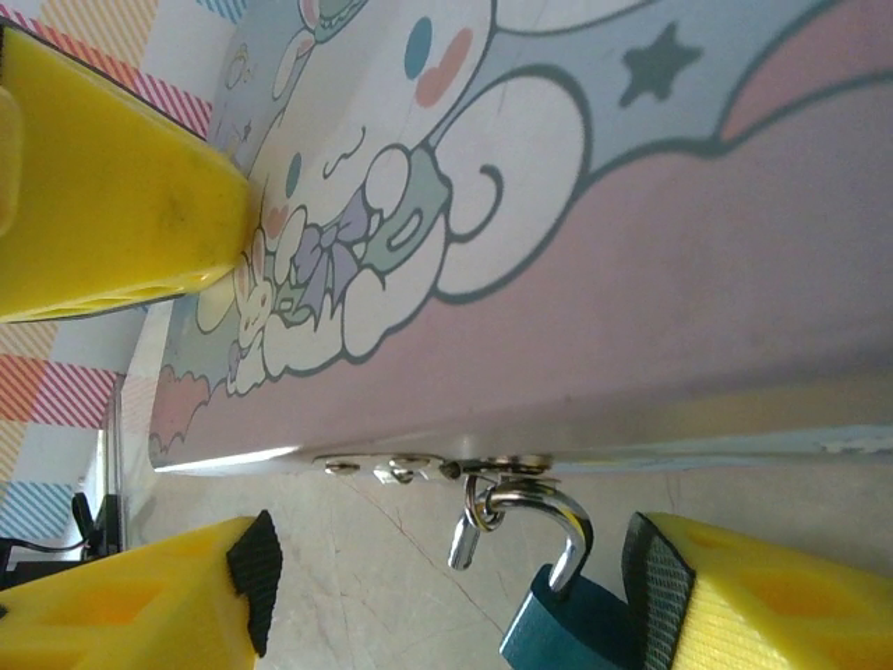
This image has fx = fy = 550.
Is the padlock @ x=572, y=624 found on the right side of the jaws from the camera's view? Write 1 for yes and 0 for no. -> 1
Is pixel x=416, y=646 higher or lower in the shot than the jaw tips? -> lower
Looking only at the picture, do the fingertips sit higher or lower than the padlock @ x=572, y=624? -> higher
